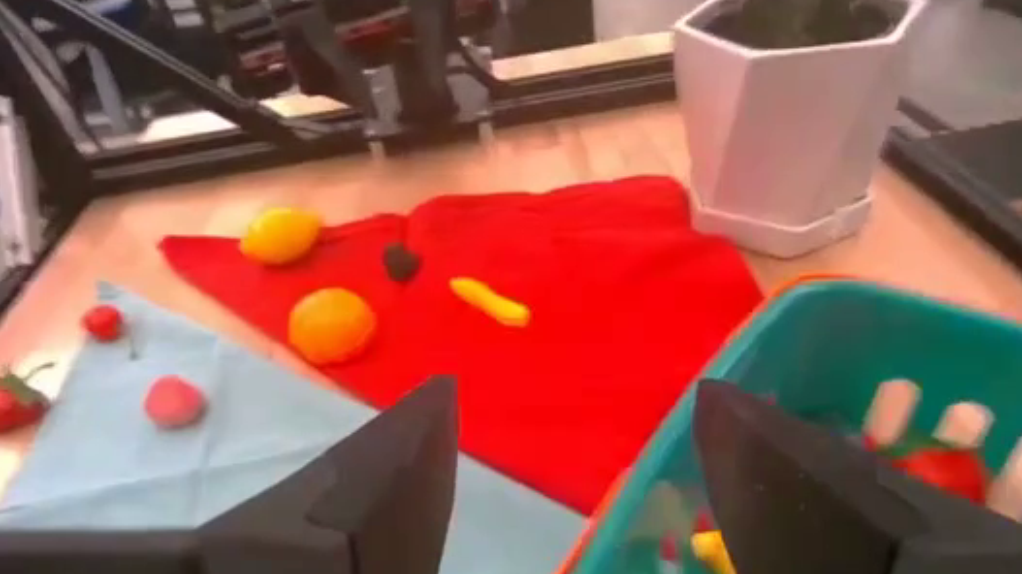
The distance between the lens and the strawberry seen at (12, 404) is 38.2 cm.
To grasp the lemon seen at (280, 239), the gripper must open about 5.2 cm.
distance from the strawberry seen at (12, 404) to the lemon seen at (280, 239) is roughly 19.4 cm
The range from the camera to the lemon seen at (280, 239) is 47.2 cm.
